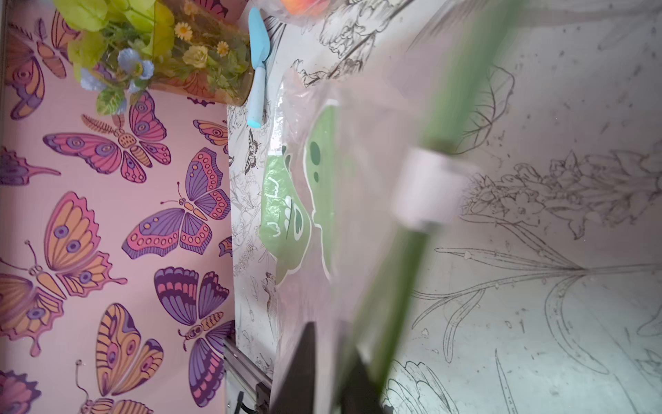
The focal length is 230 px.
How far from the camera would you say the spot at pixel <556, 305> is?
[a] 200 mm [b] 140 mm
b
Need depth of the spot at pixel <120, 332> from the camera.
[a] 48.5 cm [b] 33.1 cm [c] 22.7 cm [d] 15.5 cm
a
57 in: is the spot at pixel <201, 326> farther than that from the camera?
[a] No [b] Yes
a
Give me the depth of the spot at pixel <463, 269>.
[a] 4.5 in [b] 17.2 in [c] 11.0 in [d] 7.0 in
d
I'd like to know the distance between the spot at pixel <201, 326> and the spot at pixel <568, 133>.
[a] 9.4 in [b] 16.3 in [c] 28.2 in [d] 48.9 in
c
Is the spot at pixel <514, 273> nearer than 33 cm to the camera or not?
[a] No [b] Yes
b
